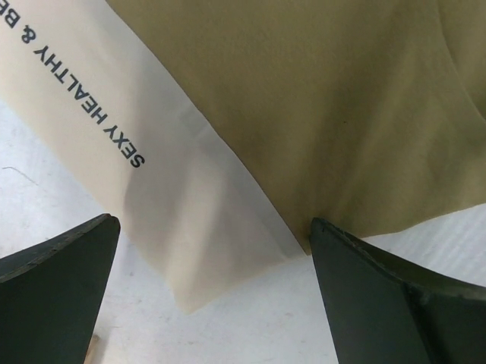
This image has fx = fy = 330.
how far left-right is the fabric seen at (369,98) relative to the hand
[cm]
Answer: Right by 6.2 centimeters.
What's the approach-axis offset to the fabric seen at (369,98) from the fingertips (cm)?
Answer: 2.7 centimeters.
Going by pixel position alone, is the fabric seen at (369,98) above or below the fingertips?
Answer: Above.
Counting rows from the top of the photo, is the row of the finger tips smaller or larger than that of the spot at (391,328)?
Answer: Smaller.
